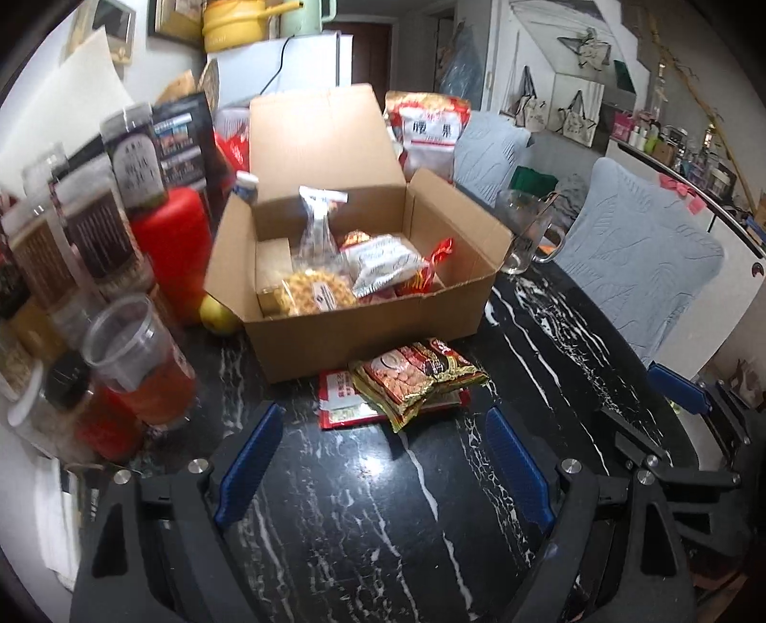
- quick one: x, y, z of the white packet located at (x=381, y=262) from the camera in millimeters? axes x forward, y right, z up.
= (306, 0, 65)
